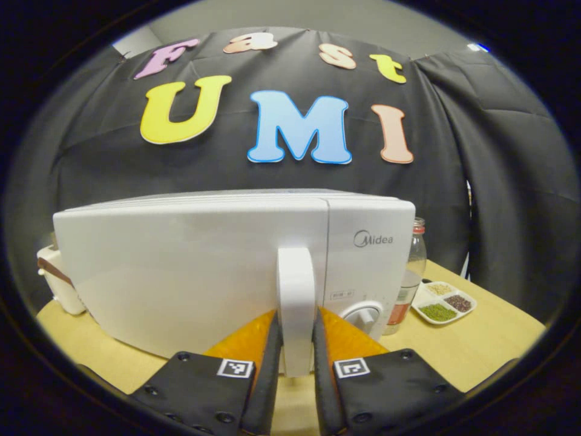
Query: closest to cam between the point at (138,152) and the point at (193,251)? Answer in a sentence.
Result: The point at (193,251) sits closer.
Query: Estimate, in the real 3D scene, the distance from the white microwave oven located at (180,266) to the point at (155,234). [centimetres] Tell me briefly.
Result: Estimated: 3.6 cm.
Query: Is the white microwave oven located at (180,266) nearer than 30 cm to the camera or not? Yes or no?
Result: yes
Query: How far away does the point at (354,107) sit from the point where this was shot, in centimetres? Answer in a sentence.
Result: I'd say 62.0 cm.
Query: How far does the point at (155,234) lie from the point of view of this shot, in centimetres? Tell me briefly.
Result: About 12.9 cm from the camera.
Query: Looking at this photo, would you say the point at (195,151) is nearer to the camera than the point at (357,319)? Yes or no?
Result: no
Query: Please determine how far apart the point at (242,135) and the point at (357,319) are. [centimetres] Tell me briefly.
Result: About 61.9 cm.
